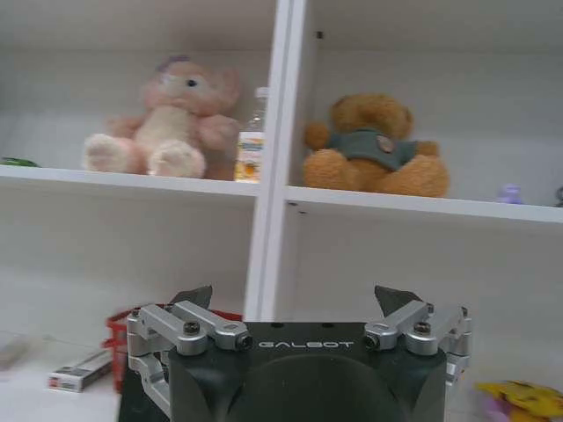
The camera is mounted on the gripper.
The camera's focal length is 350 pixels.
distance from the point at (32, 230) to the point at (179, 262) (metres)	0.370
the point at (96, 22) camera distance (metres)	0.678
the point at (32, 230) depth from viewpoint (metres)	0.783
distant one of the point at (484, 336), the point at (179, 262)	point at (179, 262)
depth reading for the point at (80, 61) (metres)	0.797
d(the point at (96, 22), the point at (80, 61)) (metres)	0.157
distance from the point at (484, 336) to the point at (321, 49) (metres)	0.626
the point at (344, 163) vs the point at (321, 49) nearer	point at (344, 163)
